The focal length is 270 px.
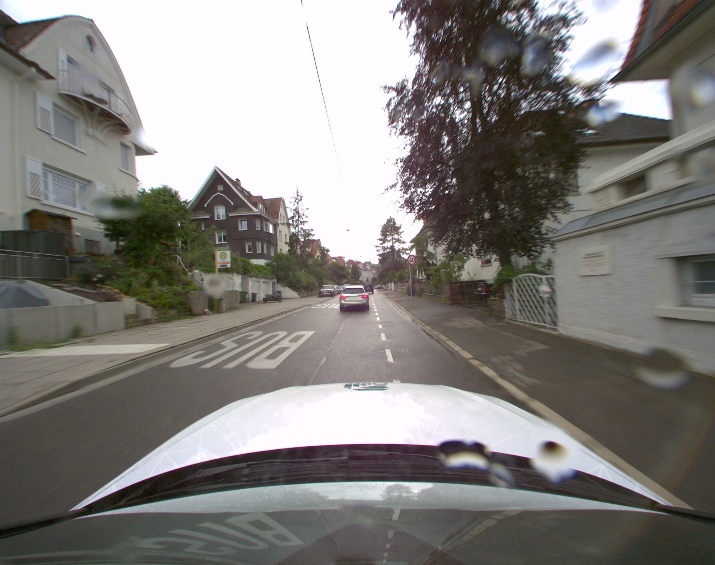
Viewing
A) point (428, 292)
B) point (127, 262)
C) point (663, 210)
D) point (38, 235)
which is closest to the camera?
point (663, 210)

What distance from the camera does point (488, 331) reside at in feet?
22.3

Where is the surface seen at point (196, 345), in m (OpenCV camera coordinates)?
(-4.20, 1.61, 6.77)

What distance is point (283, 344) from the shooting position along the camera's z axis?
6.86m

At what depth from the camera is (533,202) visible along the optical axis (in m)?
7.44

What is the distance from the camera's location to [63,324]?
760cm

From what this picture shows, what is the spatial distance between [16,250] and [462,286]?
60.4ft

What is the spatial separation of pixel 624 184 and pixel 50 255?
1736cm

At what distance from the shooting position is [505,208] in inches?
316

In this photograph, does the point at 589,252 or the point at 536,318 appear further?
the point at 536,318

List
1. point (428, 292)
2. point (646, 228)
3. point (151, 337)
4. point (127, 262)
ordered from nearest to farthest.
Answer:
point (646, 228)
point (151, 337)
point (127, 262)
point (428, 292)

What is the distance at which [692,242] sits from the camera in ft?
11.4

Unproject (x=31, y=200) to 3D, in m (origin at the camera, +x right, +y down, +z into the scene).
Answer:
(-13.87, -3.30, 11.22)

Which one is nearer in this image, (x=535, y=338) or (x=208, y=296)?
(x=535, y=338)

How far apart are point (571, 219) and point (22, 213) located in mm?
18860

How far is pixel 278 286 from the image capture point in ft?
113

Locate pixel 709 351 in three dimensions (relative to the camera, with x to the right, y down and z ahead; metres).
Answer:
(4.36, 0.87, 3.36)

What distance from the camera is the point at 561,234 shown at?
18.6 feet

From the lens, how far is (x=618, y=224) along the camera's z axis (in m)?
4.44

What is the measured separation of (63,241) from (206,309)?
5.91 meters

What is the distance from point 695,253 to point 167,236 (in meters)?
17.6

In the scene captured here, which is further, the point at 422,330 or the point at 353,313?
the point at 353,313

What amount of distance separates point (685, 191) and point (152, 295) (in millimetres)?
15743
